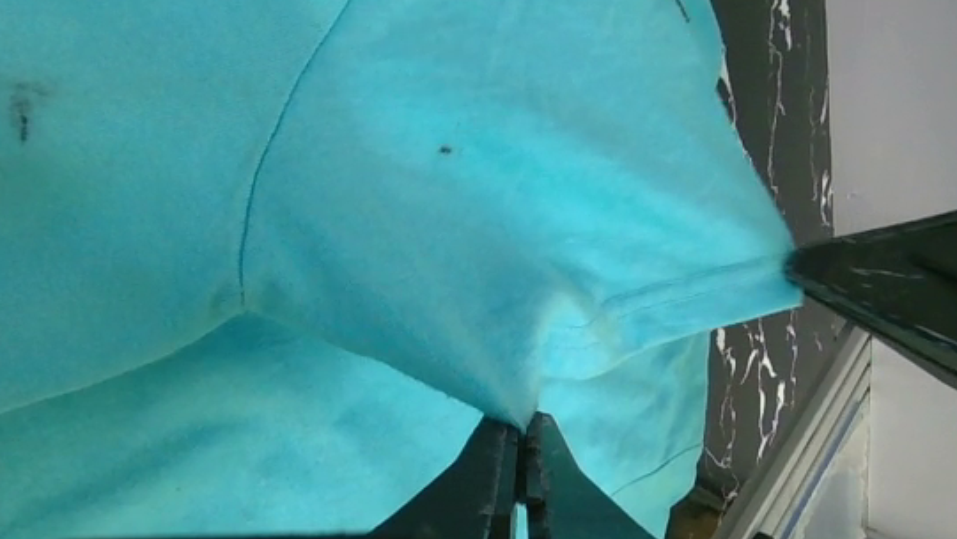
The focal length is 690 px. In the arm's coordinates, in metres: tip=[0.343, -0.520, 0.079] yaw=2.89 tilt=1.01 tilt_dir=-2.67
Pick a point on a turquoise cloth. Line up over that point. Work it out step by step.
Turquoise cloth: at (339, 181)
Going straight down, the gripper lands at: (361, 367)
Error right in the picture ≈ -0.012 m
Error up in the picture ≈ 0.050 m
Picture right, in the arm's axes = (cos(yaw), sin(yaw)) = (cos(2.89), sin(2.89)) = (-0.969, 0.249)
Picture up, in the arm's axes = (-sin(yaw), cos(yaw)) = (-0.249, -0.969)
Move = error right × picture right + error up × picture up = -0.012 × (-0.969, 0.249) + 0.050 × (-0.249, -0.969) = (-0.001, -0.051) m
New position = tip + move = (0.343, -0.520) + (-0.001, -0.051) = (0.342, -0.571) m
Distance to move = √((-0.001)² + (-0.051)²) = 0.051 m
Lined up before the move (within 0.02 m)? 0.051 ≥ 0.02, so no
